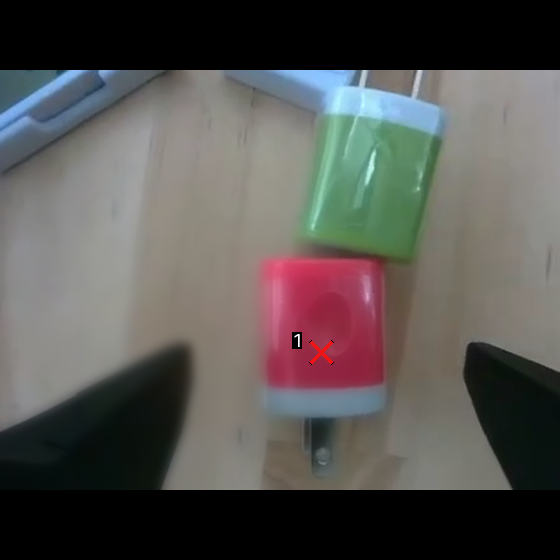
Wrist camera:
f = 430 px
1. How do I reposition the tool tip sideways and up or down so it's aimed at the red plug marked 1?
The planar move that aligns the end effector with the red plug marked 1 is 0.2 inches to the left and 0.4 inches up.
